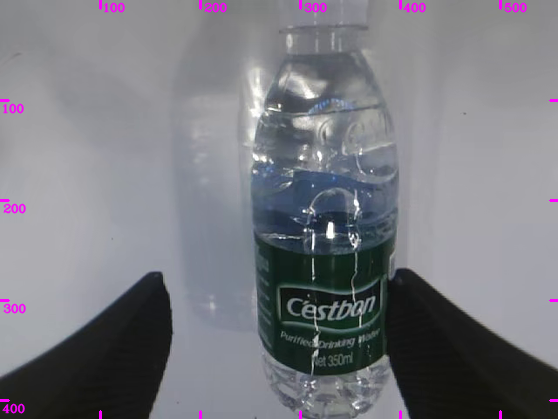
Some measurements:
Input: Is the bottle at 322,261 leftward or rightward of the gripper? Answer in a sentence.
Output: The answer is right.
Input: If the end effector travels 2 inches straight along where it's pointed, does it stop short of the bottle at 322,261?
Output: Nope
